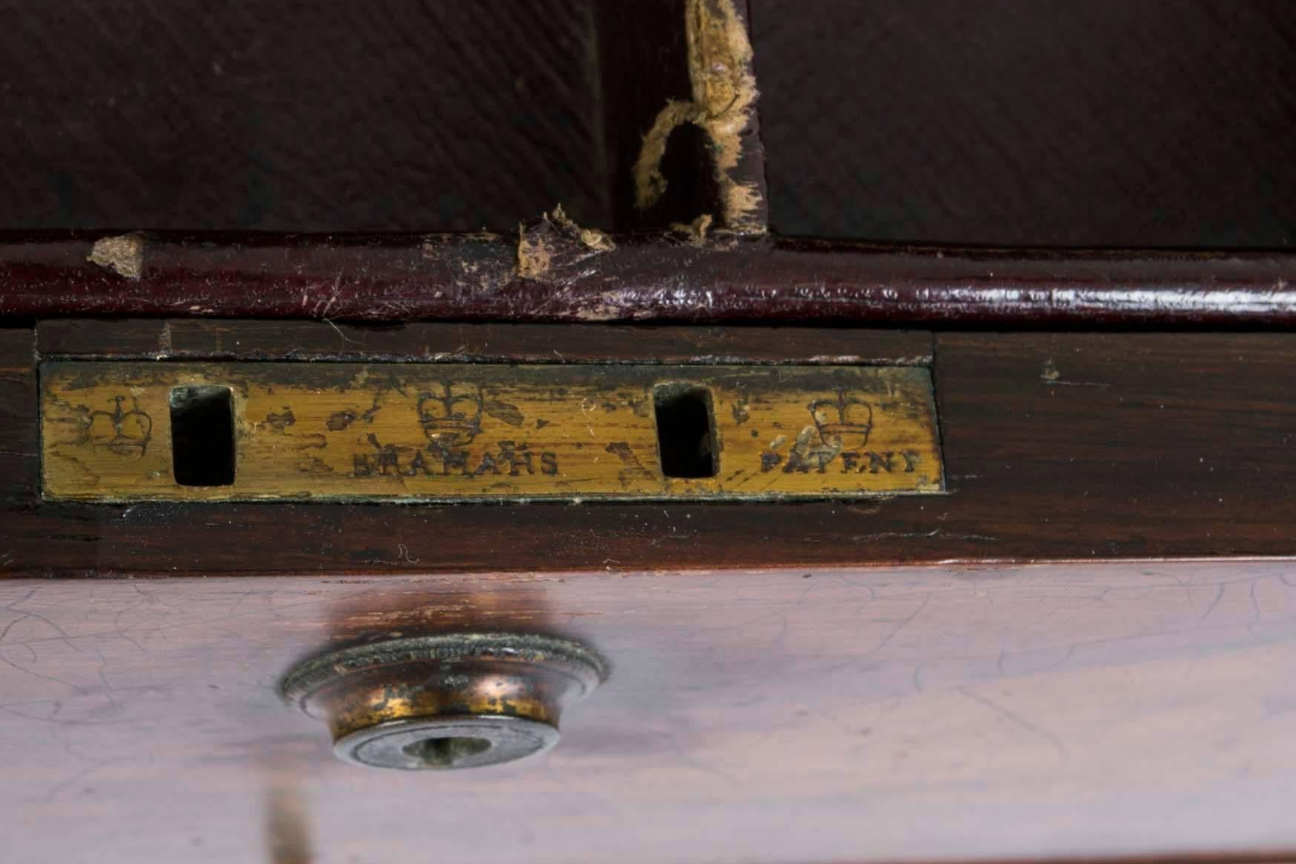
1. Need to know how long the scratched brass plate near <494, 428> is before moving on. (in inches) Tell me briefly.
around 2.4 inches
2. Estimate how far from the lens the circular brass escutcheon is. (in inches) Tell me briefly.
Maybe 7.1 inches.
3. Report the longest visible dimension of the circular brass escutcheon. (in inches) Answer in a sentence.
It comes to about 1.0 inches.
